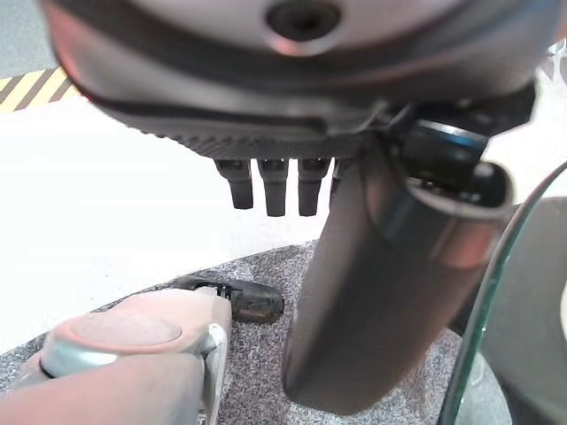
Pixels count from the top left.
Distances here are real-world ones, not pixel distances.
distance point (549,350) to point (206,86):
9.5 in
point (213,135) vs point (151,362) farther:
point (151,362)
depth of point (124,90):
2.0 in
